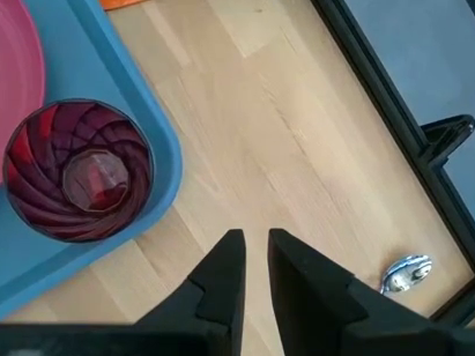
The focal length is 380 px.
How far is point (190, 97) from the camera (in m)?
0.364
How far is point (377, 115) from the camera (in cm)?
40.5
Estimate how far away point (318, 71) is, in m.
0.393
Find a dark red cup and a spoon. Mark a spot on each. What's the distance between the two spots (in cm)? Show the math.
Dark red cup: pixel (78, 154), depth ~ 33.0 cm
Spoon: pixel (408, 272), depth ~ 39.5 cm
Difference in the image plane ~ 34.7 cm
Depth difference = 39.5 - 33.0 = 6.5 cm
Straight-line distance = sqrt(difference in the image plane**2 + depth difference**2) = sqrt(34.7**2 + 6.5**2) = 35.3 cm
